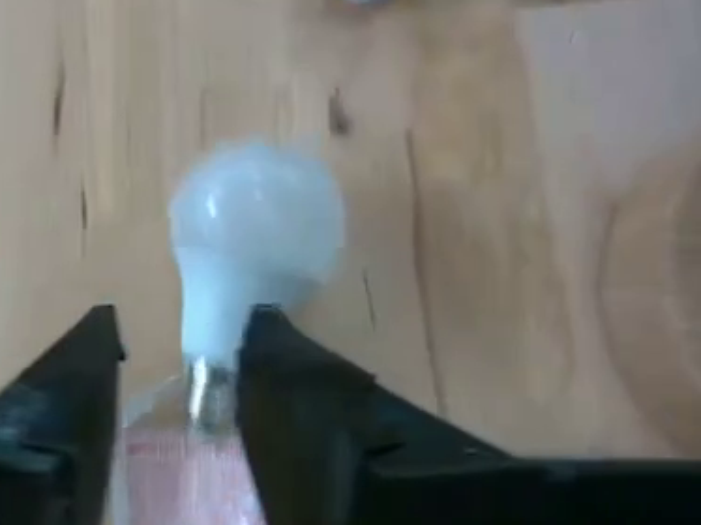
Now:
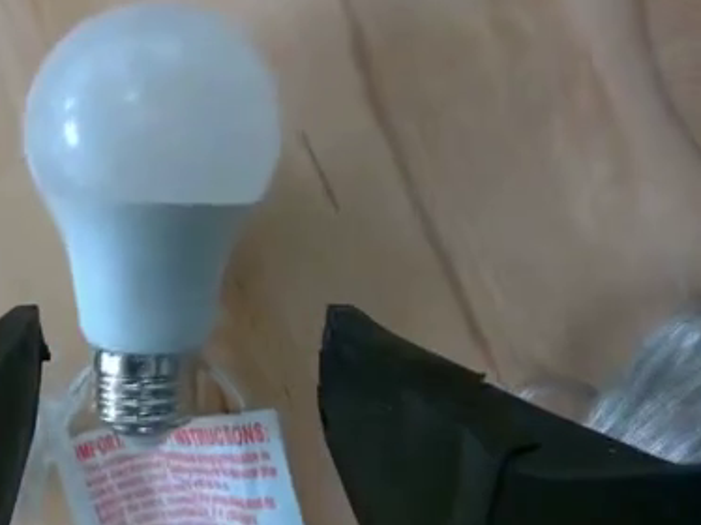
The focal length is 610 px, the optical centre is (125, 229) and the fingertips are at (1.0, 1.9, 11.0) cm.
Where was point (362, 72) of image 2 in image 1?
[415, 245]
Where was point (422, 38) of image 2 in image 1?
[460, 234]
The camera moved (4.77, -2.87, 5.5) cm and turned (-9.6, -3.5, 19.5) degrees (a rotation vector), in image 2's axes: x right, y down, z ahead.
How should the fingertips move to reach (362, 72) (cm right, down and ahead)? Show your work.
Match in image 1: (415, 245)
Lens distortion: small
Without the rotation = (415, 245) rotated by (9.6, 3.5, -19.5) degrees = (439, 33)
Shift in x = 439 − 362 = 77 px
Pixels from centre = 439 − 125 = 314 px
Depth = (focal length × move right − pixels from centre × move ahead) / shift = (610 × 4.77 − 314 × 5.5) / 77 = (2909.7 − 1727) / 77 = 1182.7 / 77 = 15.4 cm
Right of the camera = (x − centre x) × depth / focal length = (362 − 125) × 15.4 / 610 = 6.0 cm
Down from the camera = (y − centre y) × depth / focal length = (72 − 229) × 15.4 / 610 = -4.0 cm
From the fingertips = (right, down, depth) − fingertips = (6.0, -4.0, 15.4) − (1.0, 1.9, 11.0) = (5.0, -5.9, 4.4) cm
Between the fingers? no
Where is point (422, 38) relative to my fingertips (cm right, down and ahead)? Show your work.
Match in image 1: (460, 234)
Lens distortion: small
Without the rotation = (460, 234) rotated by (9.6, 3.5, -19.5) degrees = (484, 4)
Shift in x = 484 − 422 = 62 px
Pixels from centre = 484 − 125 = 359 px
Depth = (focal length × move right − pixels from centre × move ahead) / shift = (610 × 4.77 − 359 × 5.5) / 62 = (2909.7 − 1974.5) / 62 = 935.2 / 62 = 15.1 cm
Right of the camera = (x − centre x) × depth / focal length = (422 − 125) × 15.1 / 610 = 7.4 cm
Down from the camera = (y − centre y) × depth / focal length = (38 − 229) × 15.1 / 610 = -4.7 cm
From the fingertips = (right, down, depth) − fingertips = (7.4, -4.7, 15.1) − (1.0, 1.9, 11.0) = (6.4, -6.6, 4.1) cm
Between the fingers? no
